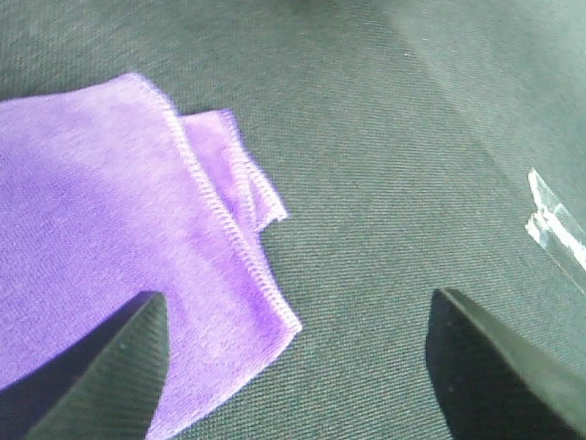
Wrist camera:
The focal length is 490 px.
Q1. How far away from the viewer does the surface at (534, 209) sit in inches?
A1. 13.3

Q2. In this picture, how far from the camera is the surface at (579, 191) in inches?
A2. 14.3

Q3. Find the real distance, not the image one, between the surface at (542, 253) and the surface at (534, 209). (Unit: inches)
A3. 1.2

Q4. Estimate the distance from the camera to the surface at (20, 135). (Unit: inches)
A4. 7.6

Q5. Estimate the distance from the camera to the surface at (432, 138). (Unit: inches)
A5. 11.9

